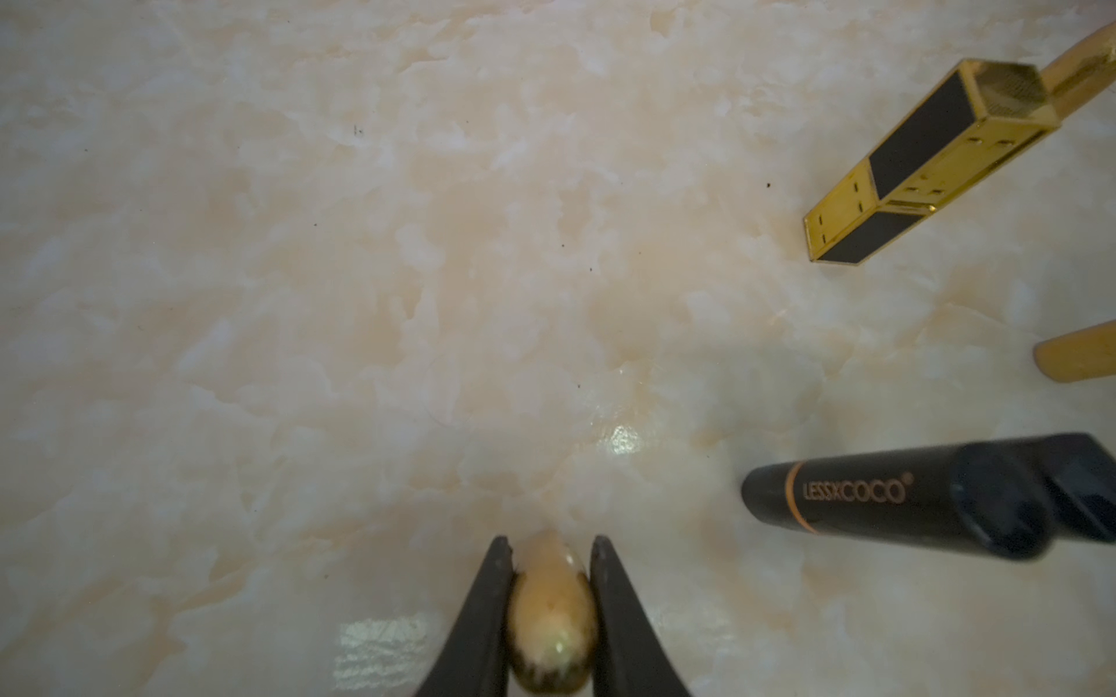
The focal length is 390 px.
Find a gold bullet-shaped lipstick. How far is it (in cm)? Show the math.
Position in the image: (553, 610)
Edges: (507, 612), (596, 612)
Size in pixels = 596 - 507 = 89 px
Physical size ≈ 1.6 cm
Depth = focal length * physical size / size in pixels = 390 * 1.6 / 89 = 7.0 cm
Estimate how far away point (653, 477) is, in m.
0.146
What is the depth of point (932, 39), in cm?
23.2
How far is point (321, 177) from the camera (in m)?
0.180
